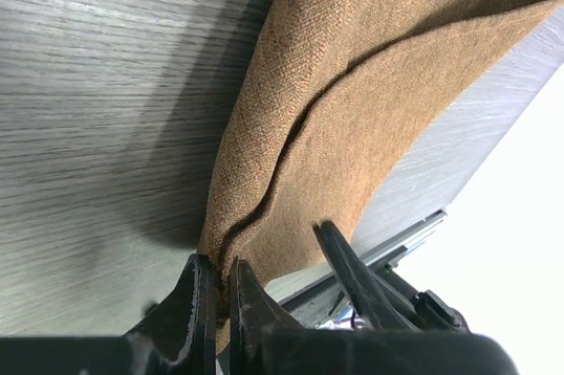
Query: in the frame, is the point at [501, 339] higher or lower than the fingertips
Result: lower
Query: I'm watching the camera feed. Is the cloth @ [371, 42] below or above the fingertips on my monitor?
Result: above
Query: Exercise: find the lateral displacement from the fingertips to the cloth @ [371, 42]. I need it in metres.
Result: right 0.070 m
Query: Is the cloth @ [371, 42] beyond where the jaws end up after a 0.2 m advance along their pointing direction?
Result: no
